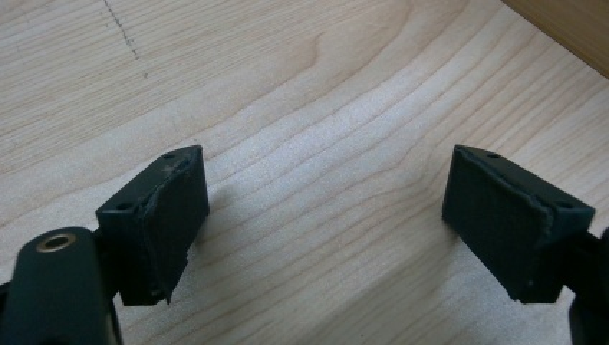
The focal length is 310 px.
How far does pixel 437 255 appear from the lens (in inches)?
3.78

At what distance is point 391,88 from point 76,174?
11.8cm

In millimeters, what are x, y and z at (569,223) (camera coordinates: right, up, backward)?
(48, -9, -56)

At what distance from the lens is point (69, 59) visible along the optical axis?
0.127 meters

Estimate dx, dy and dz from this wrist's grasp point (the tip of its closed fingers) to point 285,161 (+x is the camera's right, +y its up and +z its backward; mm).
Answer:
(-11, -1, -1)

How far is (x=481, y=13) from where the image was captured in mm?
141

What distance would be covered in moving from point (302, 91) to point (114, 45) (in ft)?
0.272

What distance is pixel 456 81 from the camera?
124 mm

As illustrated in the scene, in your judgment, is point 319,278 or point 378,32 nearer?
point 319,278

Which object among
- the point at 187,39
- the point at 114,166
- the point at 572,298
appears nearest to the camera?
the point at 572,298

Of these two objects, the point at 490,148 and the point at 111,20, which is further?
the point at 111,20

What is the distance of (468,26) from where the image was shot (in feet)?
0.450

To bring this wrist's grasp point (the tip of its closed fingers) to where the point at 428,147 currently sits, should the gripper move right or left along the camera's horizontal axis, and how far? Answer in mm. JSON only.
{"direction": "right", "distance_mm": 40}

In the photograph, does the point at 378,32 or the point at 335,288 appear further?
the point at 378,32

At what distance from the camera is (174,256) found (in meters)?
0.070

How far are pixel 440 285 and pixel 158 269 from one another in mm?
77

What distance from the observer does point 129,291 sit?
0.063 metres

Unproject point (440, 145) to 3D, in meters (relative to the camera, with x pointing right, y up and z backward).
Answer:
(0.049, 0.010, -0.112)

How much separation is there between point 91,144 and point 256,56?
7.0cm

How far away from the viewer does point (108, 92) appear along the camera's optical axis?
0.120 metres

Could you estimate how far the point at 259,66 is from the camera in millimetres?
126

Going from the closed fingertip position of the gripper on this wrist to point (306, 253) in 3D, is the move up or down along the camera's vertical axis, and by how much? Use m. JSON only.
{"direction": "down", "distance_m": 0.029}

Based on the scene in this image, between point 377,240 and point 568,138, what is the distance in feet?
0.274

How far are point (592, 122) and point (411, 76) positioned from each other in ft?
0.227

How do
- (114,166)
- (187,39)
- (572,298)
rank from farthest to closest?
(187,39)
(114,166)
(572,298)

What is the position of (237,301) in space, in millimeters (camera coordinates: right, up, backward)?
(-19, -37, -90)

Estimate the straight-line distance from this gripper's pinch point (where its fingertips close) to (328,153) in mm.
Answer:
5
